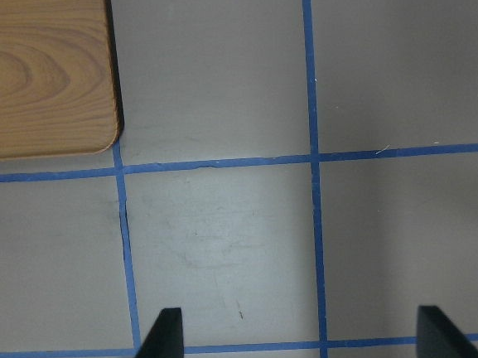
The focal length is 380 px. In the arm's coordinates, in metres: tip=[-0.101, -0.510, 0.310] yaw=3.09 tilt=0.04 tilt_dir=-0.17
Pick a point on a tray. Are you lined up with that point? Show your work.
Tray: at (50, 70)
Going straight down, the gripper lands at: (288, 198)
Error right in the picture ≈ -0.287 m
Error up in the picture ≈ 0.160 m
Picture right, in the arm's axes = (cos(yaw), sin(yaw)) = (cos(3.09), sin(3.09)) = (-0.999, 0.052)
Picture up, in the arm's axes = (-sin(yaw), cos(yaw)) = (-0.052, -0.999)
Move = error right * picture right + error up * picture up = -0.287 * (-0.999, 0.052) + 0.160 * (-0.052, -0.999) = (0.278, -0.175) m
New position = tip + move = (-0.101, -0.510) + (0.278, -0.175) = (0.177, -0.685) m
Length of the move = sqrt(0.278^2 + (-0.175)^2) = 0.328 m
Lined up (within 0.02 m)? 0.328 >= 0.02, so no
